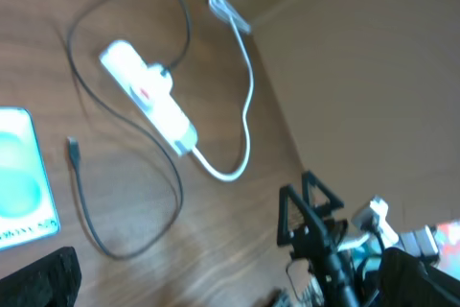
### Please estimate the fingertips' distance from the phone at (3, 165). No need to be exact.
13 inches

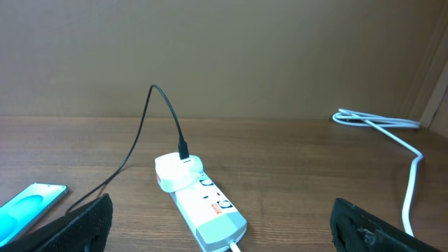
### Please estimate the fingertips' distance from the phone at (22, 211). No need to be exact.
15 inches

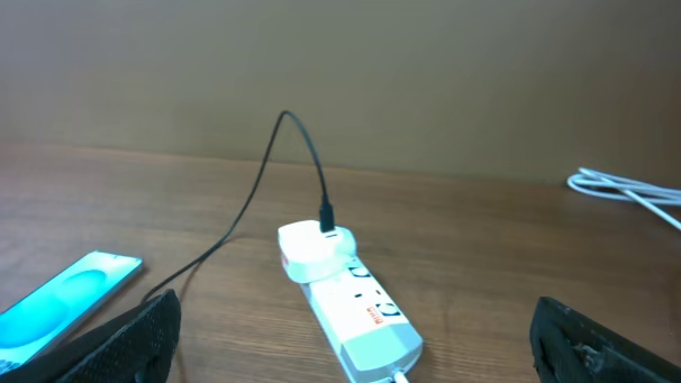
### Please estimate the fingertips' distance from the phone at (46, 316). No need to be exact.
14 inches

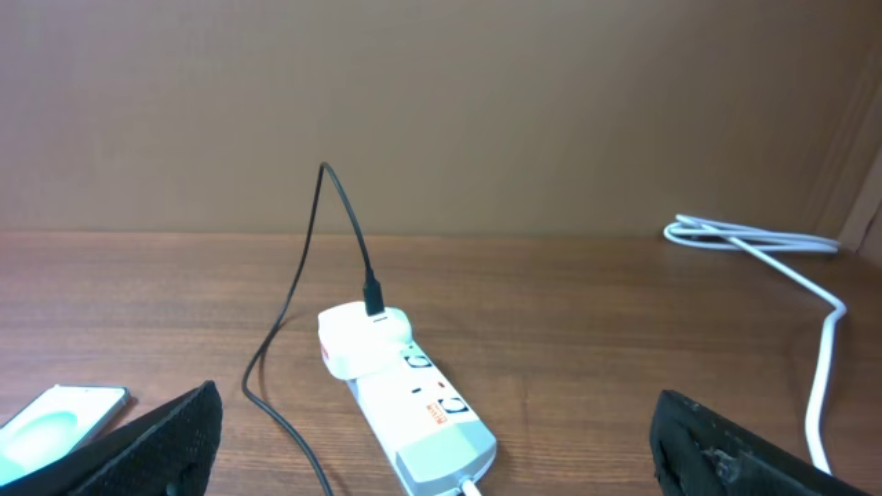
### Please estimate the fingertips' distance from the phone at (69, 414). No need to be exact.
14 inches

